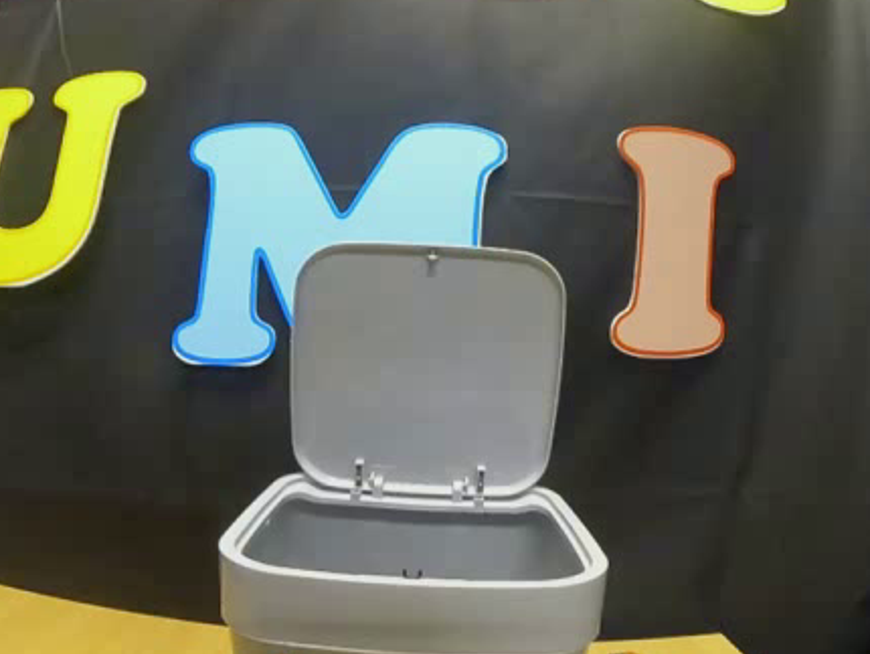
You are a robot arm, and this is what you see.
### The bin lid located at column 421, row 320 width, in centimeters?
19.1 centimeters

